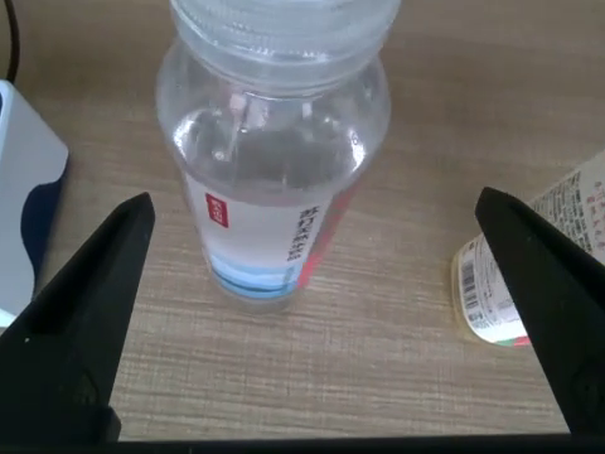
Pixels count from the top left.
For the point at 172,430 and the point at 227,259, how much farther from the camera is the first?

roughly 6.7 centimeters

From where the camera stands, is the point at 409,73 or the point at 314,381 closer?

the point at 314,381

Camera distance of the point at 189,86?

roughly 8.2 centimeters

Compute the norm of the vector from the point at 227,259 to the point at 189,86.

roughly 6.8 centimeters

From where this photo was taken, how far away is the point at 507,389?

roughly 23.1 centimeters

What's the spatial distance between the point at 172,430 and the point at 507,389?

roughly 17.9 centimeters

